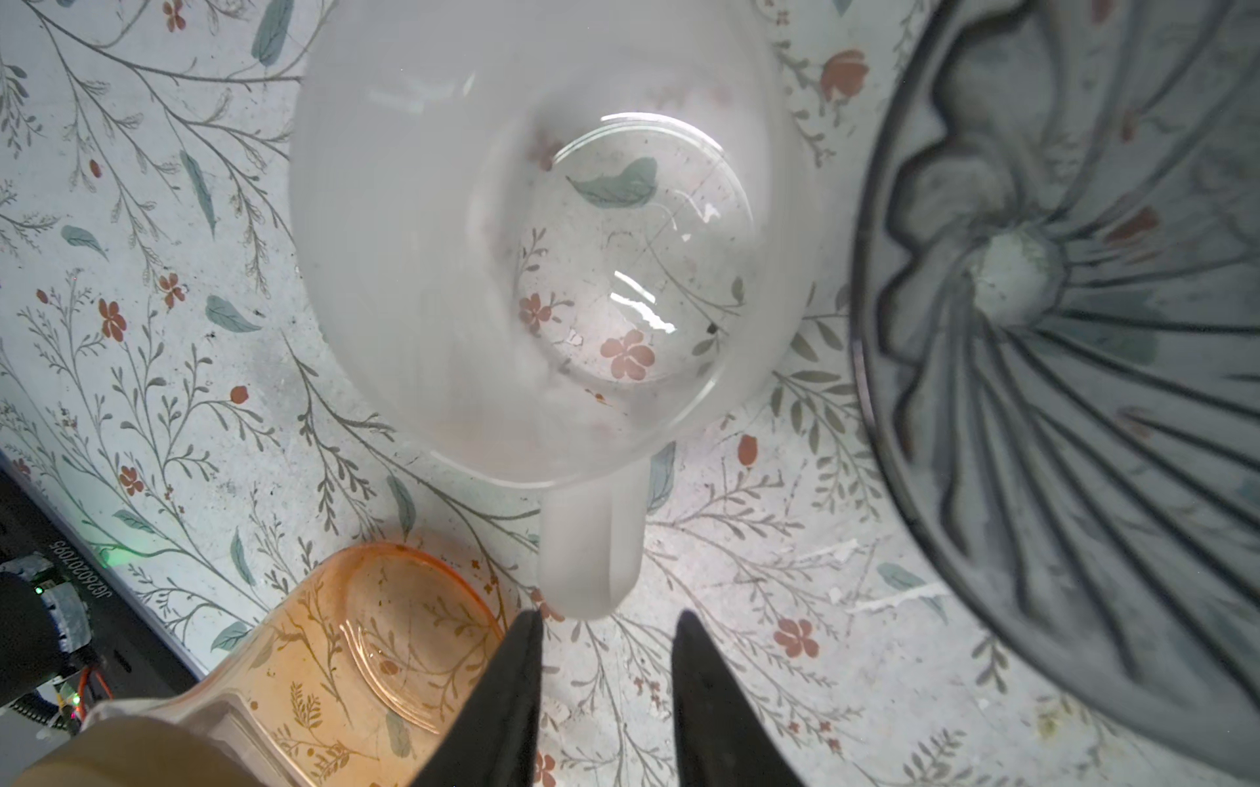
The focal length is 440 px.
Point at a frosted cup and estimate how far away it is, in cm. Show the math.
Location: (553, 206)
Opposite edges: (315, 308), (802, 308)
Apparent size = 802 - 315 = 487 px
True size ≈ 17.3 cm
Distance = focal length · true size / apparent size = 440 · 17.3 / 487 = 15.6 cm
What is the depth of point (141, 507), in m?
0.230
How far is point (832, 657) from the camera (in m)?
0.145
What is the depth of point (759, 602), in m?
0.149
